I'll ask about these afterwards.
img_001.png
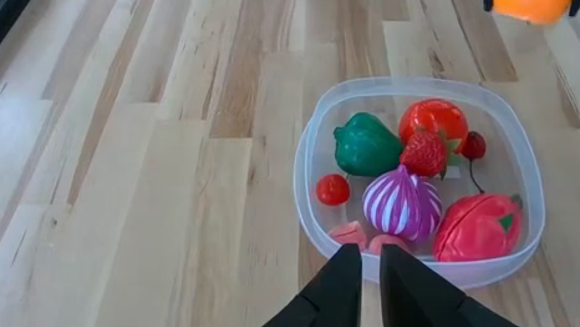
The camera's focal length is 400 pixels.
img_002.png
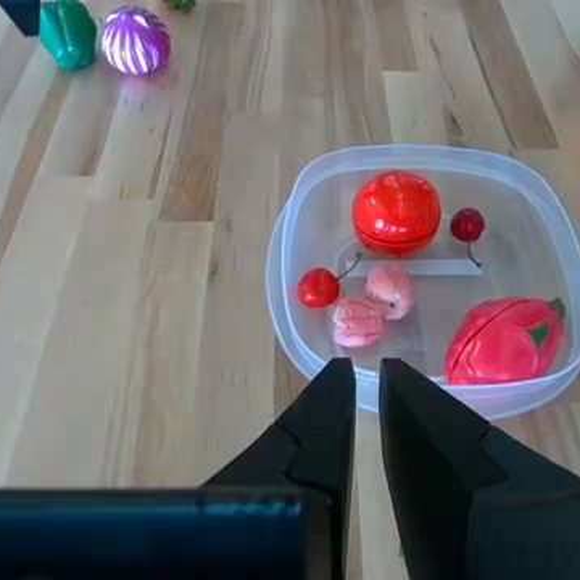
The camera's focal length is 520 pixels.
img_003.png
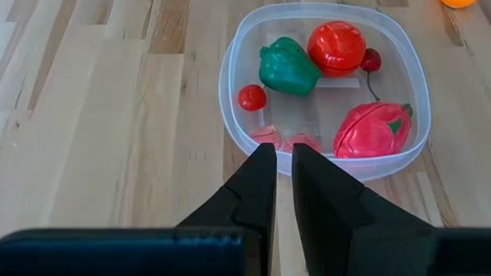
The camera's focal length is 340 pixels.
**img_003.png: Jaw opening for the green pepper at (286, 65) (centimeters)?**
4.7

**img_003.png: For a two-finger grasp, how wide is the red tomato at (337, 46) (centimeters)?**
5.4

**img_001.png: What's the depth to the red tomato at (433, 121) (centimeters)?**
31.6

